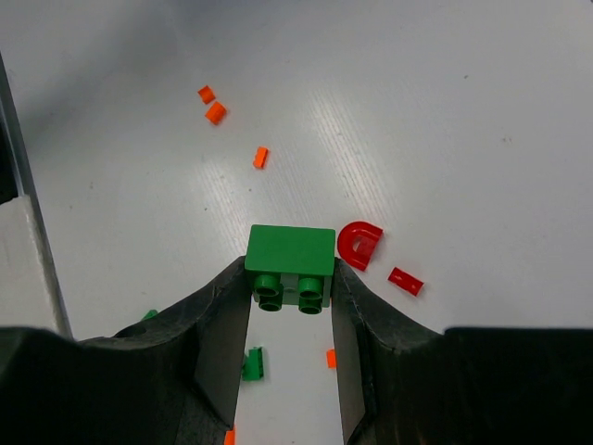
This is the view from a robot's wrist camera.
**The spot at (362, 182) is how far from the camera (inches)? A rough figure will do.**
16 inches or so.

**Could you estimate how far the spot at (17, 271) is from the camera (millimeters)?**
About 474 millimeters from the camera.

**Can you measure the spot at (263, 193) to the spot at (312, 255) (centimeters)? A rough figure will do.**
It comes to 30 centimeters.

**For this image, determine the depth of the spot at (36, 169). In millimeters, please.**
500 millimeters from the camera.

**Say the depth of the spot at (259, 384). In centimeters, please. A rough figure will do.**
Roughly 39 centimeters.

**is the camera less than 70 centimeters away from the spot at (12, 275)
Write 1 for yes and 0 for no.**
1

